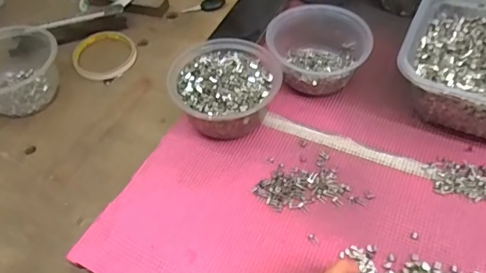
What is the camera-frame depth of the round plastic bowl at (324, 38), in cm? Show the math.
Edge pixels: (265, 44), (373, 44)
Real size across the line of sight: about 12.4 cm
Apparent size = 373 - 265 = 108 px
Focal length: about 450 px
Distance = focal length * real size / apparent size = 450 * 12.4 / 108 = 51.7 cm
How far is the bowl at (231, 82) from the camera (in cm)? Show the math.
Edge pixels: (166, 84), (281, 84)
Real size across the line of sight: about 12.6 cm
Apparent size = 281 - 166 = 115 px
Distance = focal length * real size / apparent size = 450 * 12.6 / 115 = 49.3 cm
